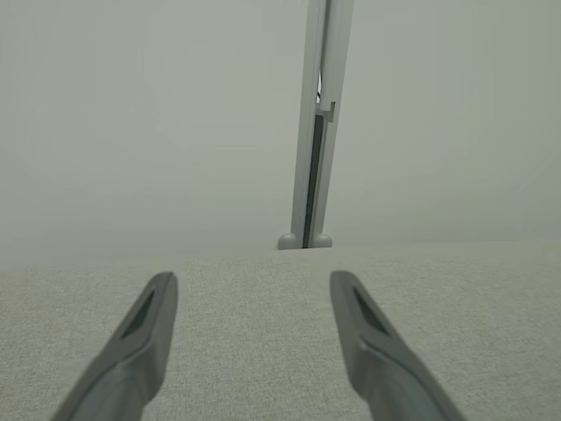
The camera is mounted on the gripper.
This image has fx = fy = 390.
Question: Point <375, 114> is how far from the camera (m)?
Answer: 0.757 metres.

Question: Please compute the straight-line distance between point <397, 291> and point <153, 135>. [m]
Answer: 0.510 metres.

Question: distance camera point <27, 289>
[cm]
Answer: 36.4 centimetres.

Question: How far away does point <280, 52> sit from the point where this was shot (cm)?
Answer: 69.1 centimetres.

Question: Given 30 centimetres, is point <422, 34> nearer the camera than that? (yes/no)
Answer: No.

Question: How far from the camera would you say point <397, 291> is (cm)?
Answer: 38.2 centimetres.

